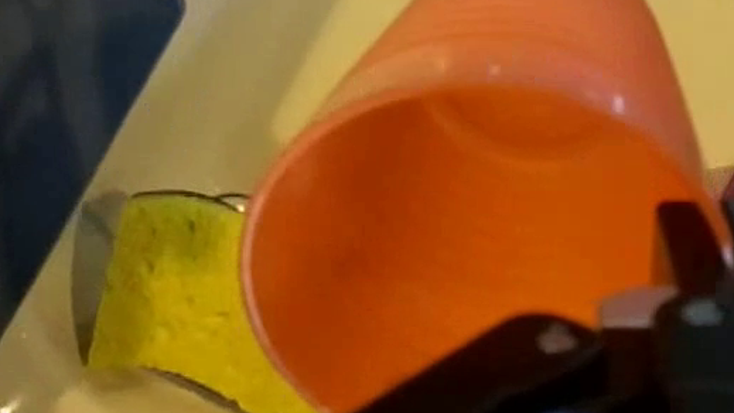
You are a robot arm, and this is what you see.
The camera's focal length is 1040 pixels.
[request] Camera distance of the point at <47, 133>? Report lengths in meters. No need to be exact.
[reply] 0.34
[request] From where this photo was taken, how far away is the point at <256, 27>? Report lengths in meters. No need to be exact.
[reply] 0.54
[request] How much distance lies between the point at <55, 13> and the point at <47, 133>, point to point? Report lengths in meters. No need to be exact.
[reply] 0.04
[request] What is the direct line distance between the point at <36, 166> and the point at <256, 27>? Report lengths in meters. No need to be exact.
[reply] 0.22
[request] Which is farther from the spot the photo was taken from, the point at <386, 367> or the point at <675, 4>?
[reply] point at <675, 4>
